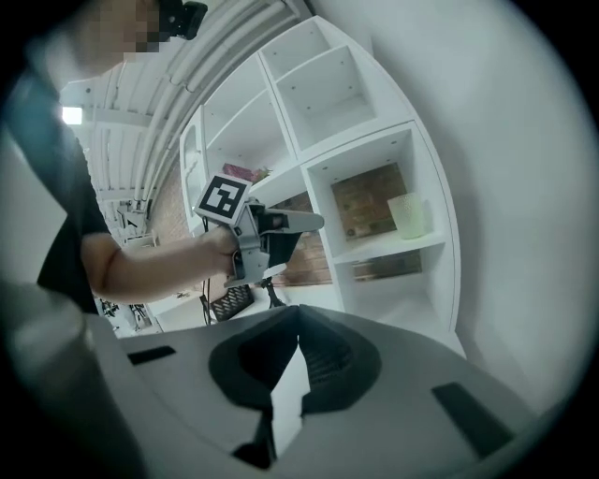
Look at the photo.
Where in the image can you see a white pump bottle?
no white pump bottle visible

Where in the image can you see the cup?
[406, 216]

